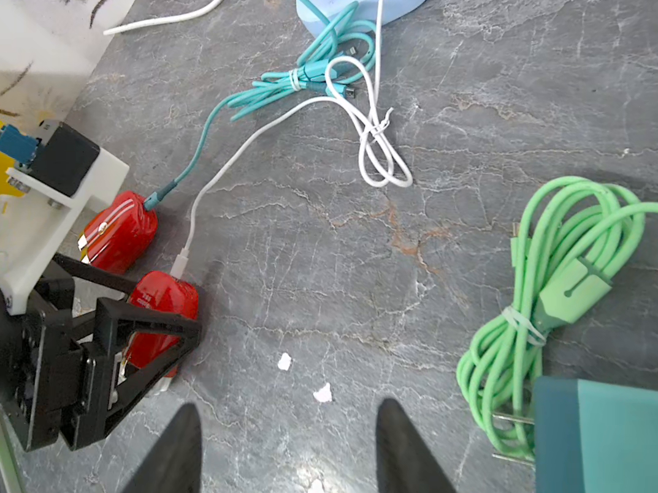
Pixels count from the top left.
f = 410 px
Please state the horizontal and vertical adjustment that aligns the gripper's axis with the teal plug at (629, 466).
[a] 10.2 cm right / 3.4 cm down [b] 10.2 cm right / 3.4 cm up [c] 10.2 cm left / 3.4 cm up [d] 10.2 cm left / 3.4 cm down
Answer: a
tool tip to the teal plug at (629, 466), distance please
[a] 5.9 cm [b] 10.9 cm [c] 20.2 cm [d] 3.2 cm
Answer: b
